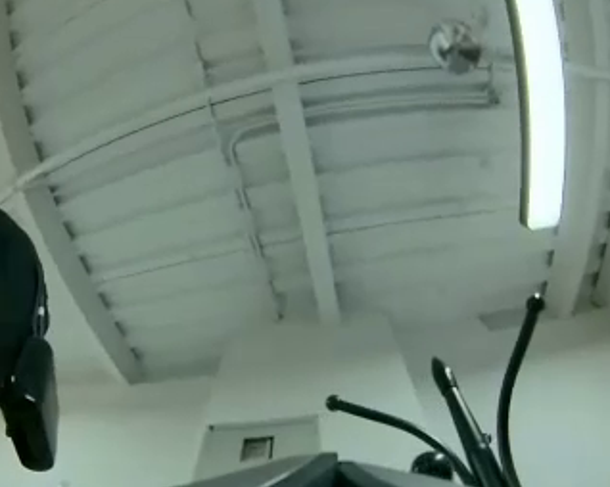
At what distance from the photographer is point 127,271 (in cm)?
166.0

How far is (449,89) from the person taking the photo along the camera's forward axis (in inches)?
50.01

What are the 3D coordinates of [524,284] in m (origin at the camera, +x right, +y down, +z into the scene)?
(1.444, 0.216, 1.590)

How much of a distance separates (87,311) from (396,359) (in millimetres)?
1856

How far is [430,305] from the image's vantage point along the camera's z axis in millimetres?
1657

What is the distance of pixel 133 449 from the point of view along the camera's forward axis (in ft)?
3.746

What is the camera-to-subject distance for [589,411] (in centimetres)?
79.1

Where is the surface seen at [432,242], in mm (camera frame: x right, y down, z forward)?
(706, -23, 1530)

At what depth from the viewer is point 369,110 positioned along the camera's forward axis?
133.4cm

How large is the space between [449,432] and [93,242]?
215.6 cm

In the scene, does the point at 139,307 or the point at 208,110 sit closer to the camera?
the point at 208,110

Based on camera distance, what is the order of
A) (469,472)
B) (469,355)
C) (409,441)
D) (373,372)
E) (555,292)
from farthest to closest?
1. (555,292)
2. (469,355)
3. (373,372)
4. (409,441)
5. (469,472)

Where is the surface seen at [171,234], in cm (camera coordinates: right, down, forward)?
(-74.0, -6.5, 157.6)

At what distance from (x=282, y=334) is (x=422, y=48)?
5.275 ft

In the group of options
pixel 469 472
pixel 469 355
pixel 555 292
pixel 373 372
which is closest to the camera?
pixel 469 472

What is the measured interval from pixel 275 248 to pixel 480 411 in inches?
51.30

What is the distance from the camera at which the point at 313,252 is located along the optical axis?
138.7cm

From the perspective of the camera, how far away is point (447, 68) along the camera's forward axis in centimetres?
90.9

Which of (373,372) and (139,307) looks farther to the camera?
(139,307)

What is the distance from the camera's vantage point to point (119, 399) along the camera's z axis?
1.549m

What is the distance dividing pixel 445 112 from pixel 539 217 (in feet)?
2.207

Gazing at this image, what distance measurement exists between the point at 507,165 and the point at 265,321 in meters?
1.648

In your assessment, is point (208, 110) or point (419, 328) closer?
point (208, 110)
